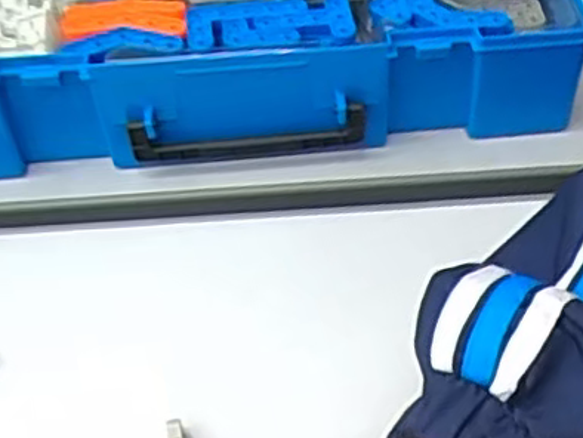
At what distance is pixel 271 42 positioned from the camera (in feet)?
1.431

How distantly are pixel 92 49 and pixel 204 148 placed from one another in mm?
72

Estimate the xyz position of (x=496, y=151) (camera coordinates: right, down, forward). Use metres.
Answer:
(0.112, -0.037, 0.469)

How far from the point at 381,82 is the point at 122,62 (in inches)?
4.97

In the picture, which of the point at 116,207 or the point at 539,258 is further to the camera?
the point at 116,207

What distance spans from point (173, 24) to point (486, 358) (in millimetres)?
263

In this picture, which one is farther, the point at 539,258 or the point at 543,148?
the point at 543,148

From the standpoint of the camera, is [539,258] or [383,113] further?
[383,113]

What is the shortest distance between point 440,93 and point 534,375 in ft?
0.737

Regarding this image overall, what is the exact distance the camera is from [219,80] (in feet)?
1.428

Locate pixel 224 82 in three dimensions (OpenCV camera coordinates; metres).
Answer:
(-0.033, -0.067, 0.436)

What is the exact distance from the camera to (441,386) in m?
0.267

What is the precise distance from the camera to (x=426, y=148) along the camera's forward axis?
472 millimetres

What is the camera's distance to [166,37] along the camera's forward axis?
0.444m

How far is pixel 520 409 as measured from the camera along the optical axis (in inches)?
10.12

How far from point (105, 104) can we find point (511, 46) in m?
0.205

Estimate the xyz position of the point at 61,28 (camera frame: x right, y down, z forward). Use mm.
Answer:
(-114, -95, 451)

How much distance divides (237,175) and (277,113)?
41mm

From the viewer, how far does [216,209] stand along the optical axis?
447mm

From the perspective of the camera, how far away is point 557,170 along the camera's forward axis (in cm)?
45.5

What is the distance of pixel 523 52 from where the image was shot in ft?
1.420
